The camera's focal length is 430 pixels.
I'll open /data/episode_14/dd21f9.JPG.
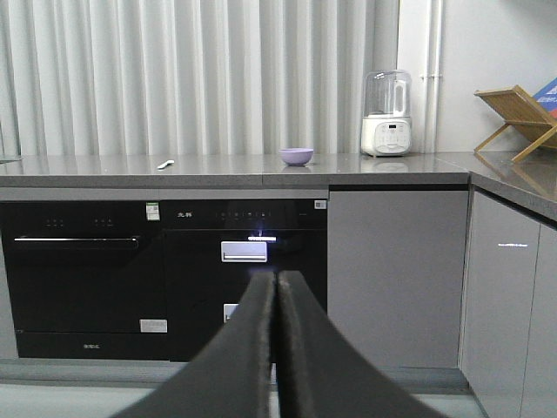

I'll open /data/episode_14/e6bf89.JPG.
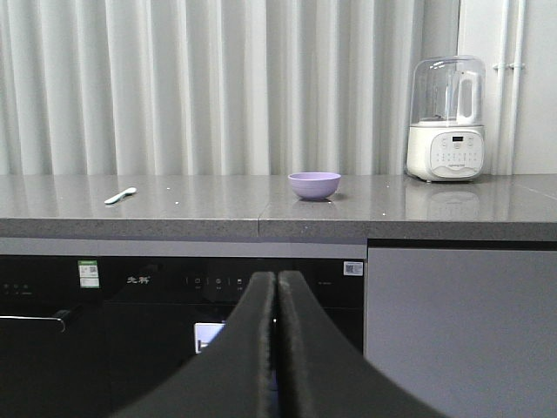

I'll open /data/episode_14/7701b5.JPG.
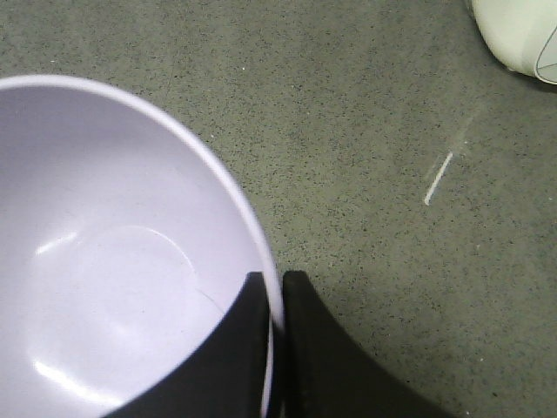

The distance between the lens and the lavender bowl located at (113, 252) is 0.17 m.
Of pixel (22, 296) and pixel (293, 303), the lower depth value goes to pixel (293, 303).
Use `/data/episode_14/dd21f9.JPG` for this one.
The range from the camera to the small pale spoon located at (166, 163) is 1.71 m.
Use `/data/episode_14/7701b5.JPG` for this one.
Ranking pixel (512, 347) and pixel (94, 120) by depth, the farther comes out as pixel (512, 347).
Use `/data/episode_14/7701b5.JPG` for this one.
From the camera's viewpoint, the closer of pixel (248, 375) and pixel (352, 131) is pixel (248, 375).
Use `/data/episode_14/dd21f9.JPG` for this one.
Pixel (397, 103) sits 1.84 m from the camera.
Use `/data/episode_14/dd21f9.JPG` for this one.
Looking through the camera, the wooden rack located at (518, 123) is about 1.77 m away.
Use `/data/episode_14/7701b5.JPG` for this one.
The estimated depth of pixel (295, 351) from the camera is 0.08 m.
